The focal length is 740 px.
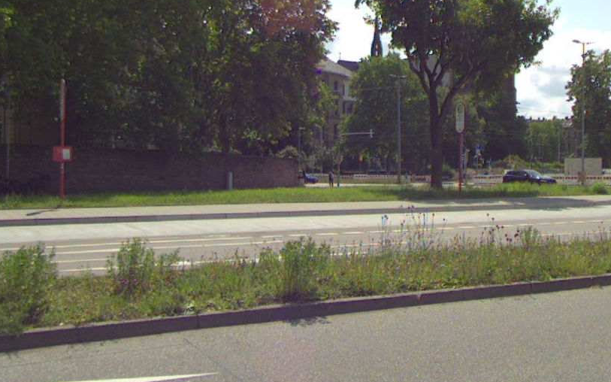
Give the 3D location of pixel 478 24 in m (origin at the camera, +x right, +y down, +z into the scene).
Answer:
(7.77, -7.18, 32.86)

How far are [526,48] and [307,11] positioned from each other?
17.5 meters

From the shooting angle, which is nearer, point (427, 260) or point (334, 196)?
point (427, 260)

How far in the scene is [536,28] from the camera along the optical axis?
3253 centimetres

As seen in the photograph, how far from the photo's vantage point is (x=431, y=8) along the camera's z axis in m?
34.9

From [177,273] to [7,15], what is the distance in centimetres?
2213

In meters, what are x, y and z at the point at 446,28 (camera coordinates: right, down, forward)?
(6.31, -6.98, 32.86)

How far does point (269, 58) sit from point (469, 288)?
1410 inches

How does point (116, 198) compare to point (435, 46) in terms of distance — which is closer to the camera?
point (116, 198)

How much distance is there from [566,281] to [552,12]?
1063 inches

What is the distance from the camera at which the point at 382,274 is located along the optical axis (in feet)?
26.2

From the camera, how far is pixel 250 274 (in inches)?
314

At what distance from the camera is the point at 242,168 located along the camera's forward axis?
167 feet

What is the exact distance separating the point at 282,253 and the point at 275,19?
40.3 m

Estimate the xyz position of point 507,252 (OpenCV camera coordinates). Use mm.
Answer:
(2534, 734, 9299)

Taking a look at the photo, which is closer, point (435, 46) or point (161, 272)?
point (161, 272)

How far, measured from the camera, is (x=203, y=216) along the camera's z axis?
19.9 meters

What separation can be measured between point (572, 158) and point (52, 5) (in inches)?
2384

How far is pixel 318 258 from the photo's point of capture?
8.18 meters

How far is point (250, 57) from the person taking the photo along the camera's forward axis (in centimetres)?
4276

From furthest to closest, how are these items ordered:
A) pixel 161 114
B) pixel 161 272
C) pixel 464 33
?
1. pixel 161 114
2. pixel 464 33
3. pixel 161 272

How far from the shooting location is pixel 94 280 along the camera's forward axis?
7535mm

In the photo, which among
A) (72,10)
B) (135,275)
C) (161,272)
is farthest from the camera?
(72,10)
